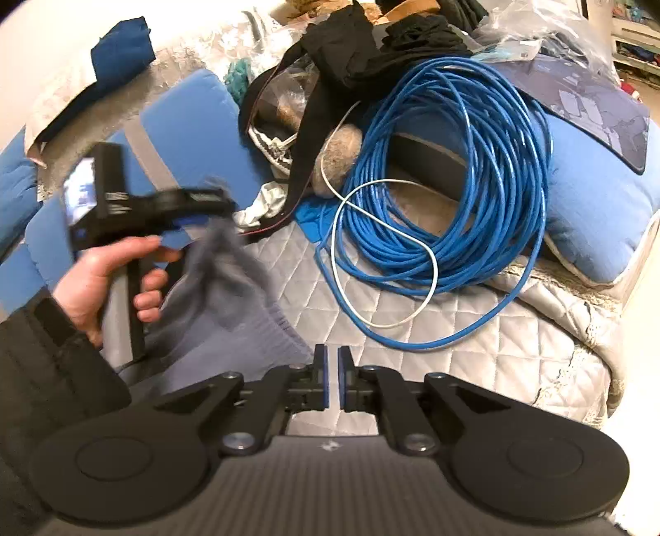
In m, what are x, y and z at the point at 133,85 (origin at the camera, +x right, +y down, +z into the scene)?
(-0.438, -0.441, 0.484)

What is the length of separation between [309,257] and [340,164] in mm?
143

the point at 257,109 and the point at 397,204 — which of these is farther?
the point at 257,109

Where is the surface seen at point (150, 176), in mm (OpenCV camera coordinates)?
(-336, -197, 489)

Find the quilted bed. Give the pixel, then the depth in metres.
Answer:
[451, 327], 0.281 metres

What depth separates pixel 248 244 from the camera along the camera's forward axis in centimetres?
52.8

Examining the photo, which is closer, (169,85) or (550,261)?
(550,261)

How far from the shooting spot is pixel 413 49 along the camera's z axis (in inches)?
12.04

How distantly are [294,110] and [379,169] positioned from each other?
19.0cm

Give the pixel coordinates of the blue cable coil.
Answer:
(453, 185)

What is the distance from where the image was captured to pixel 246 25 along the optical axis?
0.51m

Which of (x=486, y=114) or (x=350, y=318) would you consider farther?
(x=350, y=318)

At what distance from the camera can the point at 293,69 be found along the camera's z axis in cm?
42.4

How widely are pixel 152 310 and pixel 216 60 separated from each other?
0.61 m

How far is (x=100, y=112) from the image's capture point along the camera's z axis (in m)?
0.48

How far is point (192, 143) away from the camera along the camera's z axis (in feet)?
1.62

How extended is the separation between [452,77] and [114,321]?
0.41 meters

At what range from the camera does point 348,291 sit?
0.37 m

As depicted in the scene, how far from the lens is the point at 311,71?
418mm
